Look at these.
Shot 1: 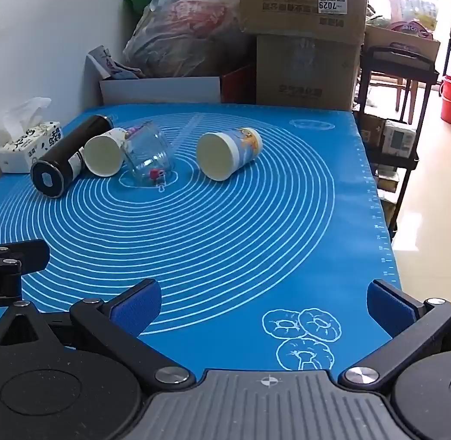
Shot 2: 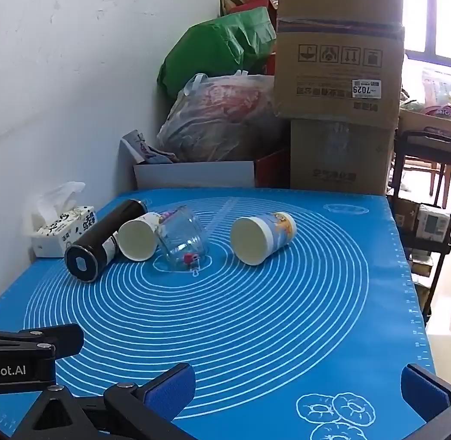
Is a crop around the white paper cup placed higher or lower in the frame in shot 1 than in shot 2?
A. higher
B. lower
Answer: A
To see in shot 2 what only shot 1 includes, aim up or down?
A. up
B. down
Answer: B
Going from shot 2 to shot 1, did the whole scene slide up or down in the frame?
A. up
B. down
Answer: A
